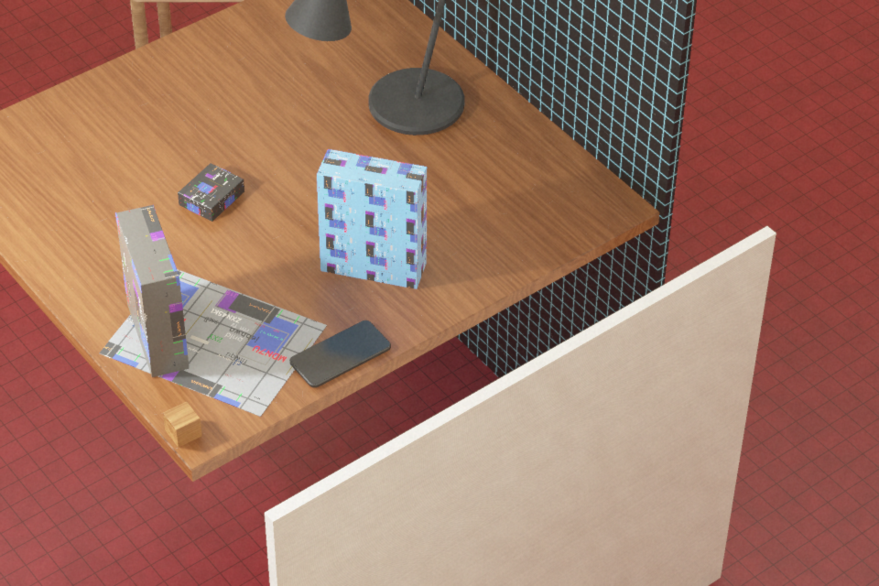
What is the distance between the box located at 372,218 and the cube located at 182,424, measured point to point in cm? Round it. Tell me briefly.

~45 cm

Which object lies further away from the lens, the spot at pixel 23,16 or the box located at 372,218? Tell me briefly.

The spot at pixel 23,16 is deeper.

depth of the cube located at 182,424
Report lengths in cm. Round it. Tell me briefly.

Roughly 336 cm from the viewpoint.

